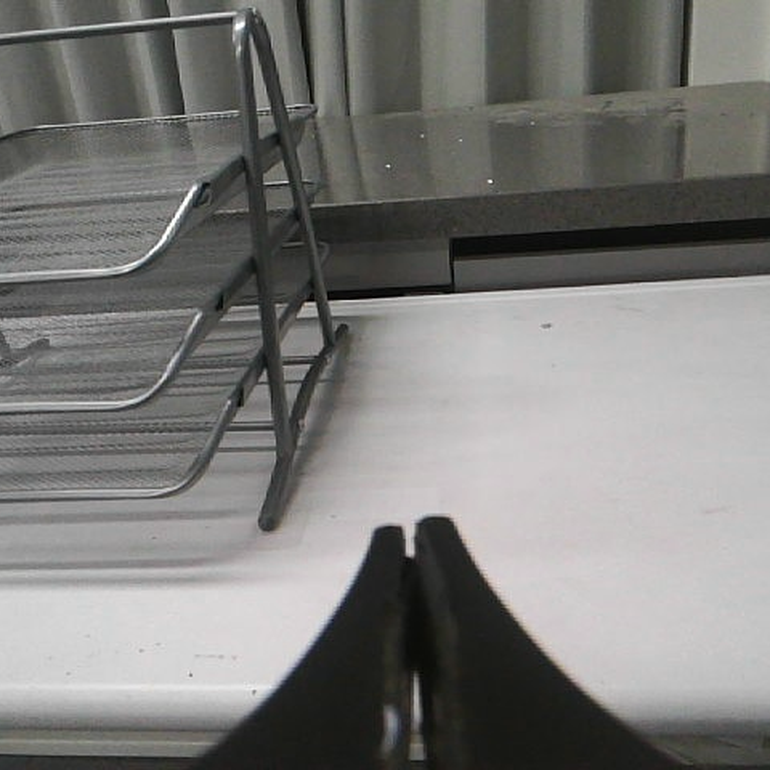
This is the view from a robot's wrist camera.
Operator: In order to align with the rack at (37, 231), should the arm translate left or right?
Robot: The answer is left.
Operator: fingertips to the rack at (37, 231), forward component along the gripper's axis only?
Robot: About 37.7 centimetres.
